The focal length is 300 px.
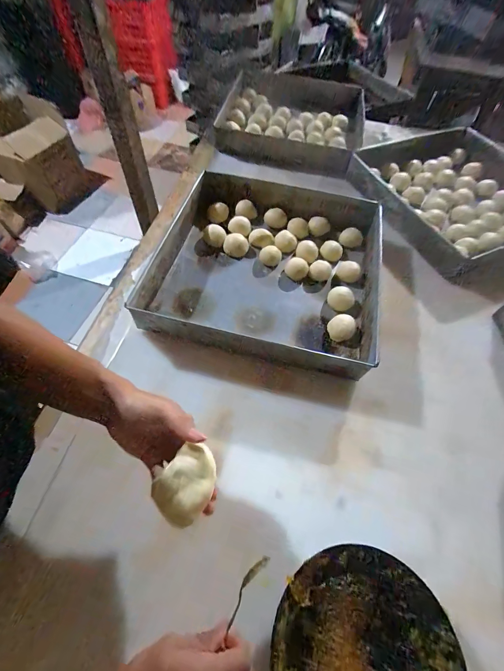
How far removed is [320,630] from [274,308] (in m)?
0.455

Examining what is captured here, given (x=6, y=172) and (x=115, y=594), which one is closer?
(x=115, y=594)

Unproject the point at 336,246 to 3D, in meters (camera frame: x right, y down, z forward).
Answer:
(0.192, -0.201, 0.670)

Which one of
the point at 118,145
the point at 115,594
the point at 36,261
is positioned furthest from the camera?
the point at 36,261

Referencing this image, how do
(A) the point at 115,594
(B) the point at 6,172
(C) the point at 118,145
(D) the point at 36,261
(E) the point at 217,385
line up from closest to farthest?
(A) the point at 115,594
(E) the point at 217,385
(C) the point at 118,145
(D) the point at 36,261
(B) the point at 6,172

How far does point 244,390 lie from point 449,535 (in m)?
0.374

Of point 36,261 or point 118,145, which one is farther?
point 36,261

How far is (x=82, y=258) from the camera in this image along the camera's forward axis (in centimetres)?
200.4

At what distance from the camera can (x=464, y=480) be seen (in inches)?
18.97

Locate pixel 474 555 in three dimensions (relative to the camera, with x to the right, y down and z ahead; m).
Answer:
(0.331, 0.328, 0.442)

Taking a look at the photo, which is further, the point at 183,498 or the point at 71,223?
the point at 71,223

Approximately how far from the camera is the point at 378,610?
1.115ft

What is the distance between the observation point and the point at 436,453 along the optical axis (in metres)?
0.490

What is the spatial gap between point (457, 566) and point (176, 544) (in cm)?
40.1

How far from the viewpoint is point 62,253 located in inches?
78.88

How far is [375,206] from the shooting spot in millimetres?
659

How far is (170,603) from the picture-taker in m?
0.360

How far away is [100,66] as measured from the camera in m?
1.268

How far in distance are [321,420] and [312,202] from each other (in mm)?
506

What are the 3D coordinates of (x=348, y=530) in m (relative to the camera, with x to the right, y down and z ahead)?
(0.131, 0.265, 0.405)

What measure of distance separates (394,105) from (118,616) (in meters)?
1.659

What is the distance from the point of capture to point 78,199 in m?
2.221

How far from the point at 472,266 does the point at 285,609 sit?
732 mm
